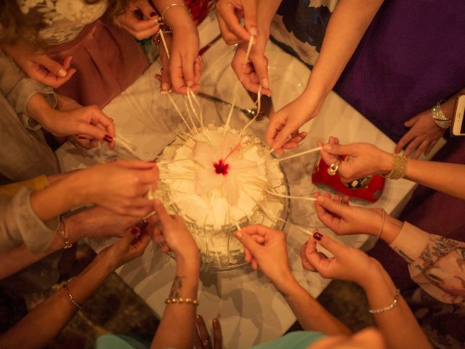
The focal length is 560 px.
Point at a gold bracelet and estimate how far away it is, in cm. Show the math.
Pixel: (64, 233)
Endpoints: (59, 216), (68, 248)
Span in pixels = √((68 - 59)² + (248 - 216)²) = 33 px
Actual span ≈ 6.5 cm
Depth = focal length × actual span / span in pixels = 560 × 6.5 / 33 = 110.3 cm
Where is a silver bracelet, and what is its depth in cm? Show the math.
Pixel: (389, 306)
Endpoints: (370, 313), (399, 294)
Span in pixels = √((399 - 370)² + (313 - 294)²) = 35 px
Actual span ≈ 6.1 cm
Depth = focal length × actual span / span in pixels = 560 × 6.1 / 35 = 97.6 cm
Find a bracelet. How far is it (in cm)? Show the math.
Pixel: (182, 301)
Endpoints: (165, 300), (198, 302)
Span in pixels = √((198 - 165)² + (302 - 300)²) = 33 px
Actual span ≈ 5.7 cm
Depth = focal length × actual span / span in pixels = 560 × 5.7 / 33 = 96.7 cm
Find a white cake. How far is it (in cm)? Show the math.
Pixel: (222, 189)
Endpoints: (193, 132), (243, 262)
Span in pixels = √((243 - 193)² + (262 - 132)²) = 139 px
Actual span ≈ 24.8 cm
Depth = focal length × actual span / span in pixels = 560 × 24.8 / 139 = 99.9 cm
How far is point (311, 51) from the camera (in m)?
1.280
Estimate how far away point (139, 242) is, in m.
1.131
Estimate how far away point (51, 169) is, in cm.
118.1
